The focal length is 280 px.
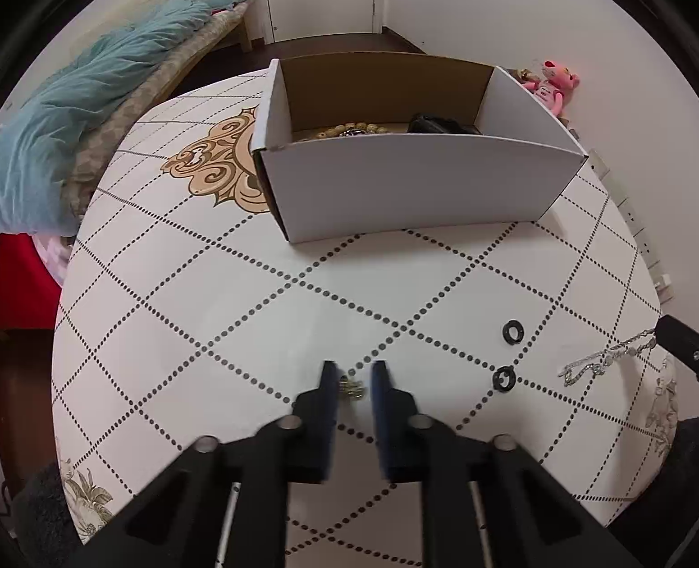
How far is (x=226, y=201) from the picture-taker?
175 mm

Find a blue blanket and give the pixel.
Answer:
(80, 125)

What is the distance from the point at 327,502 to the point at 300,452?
0.06 meters

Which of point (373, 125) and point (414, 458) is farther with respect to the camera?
point (373, 125)

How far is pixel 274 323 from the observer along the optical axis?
13.8 cm

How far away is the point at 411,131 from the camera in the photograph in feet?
0.57

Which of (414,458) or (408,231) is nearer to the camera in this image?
(414,458)

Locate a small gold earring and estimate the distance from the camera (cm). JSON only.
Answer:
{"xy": [353, 390], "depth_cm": 12.4}

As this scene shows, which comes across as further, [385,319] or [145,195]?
[145,195]

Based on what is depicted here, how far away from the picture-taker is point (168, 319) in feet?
0.45

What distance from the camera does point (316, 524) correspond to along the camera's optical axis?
0.309 ft

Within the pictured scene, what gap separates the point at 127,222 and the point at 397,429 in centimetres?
24.4

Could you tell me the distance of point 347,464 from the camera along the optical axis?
0.11 metres

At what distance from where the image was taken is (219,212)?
171mm

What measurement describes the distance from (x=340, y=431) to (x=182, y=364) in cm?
9.3

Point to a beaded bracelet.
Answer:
(355, 128)

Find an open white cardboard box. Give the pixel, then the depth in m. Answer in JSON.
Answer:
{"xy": [409, 189], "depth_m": 0.128}

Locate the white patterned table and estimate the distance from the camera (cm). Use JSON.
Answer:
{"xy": [242, 306], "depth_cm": 14.2}

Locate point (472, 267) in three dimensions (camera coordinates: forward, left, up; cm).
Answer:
(15.1, -7.2, 1.0)

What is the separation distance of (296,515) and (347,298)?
0.12 m

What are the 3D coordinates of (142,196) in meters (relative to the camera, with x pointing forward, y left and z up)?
(0.184, 0.181, 0.079)

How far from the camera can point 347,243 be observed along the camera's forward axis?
0.16m
